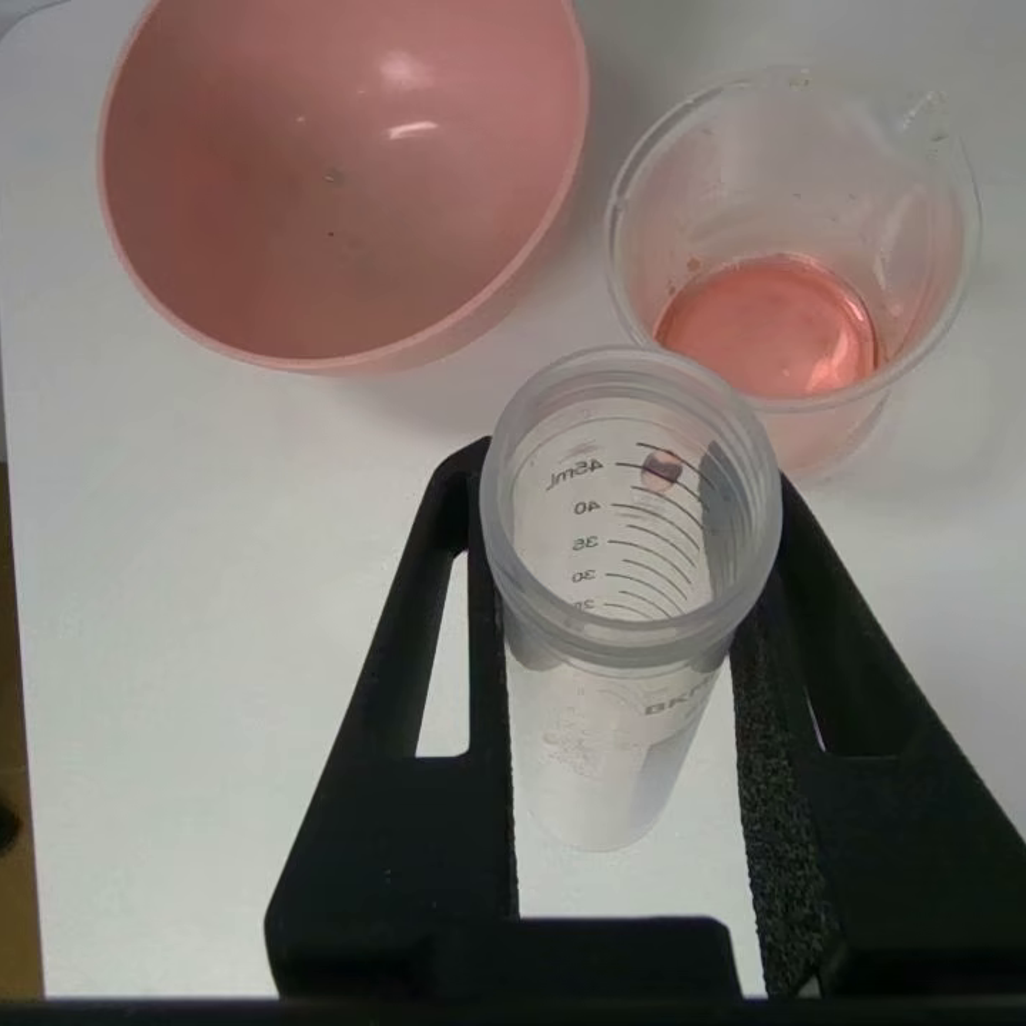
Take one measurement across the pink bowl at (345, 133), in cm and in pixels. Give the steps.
True size ≈ 14.4 cm
Edge pixels: (101, 186), (570, 186)
Size in pixels = 570 − 101 = 469 px
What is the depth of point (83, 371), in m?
0.361
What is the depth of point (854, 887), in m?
0.067
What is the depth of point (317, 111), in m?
0.324
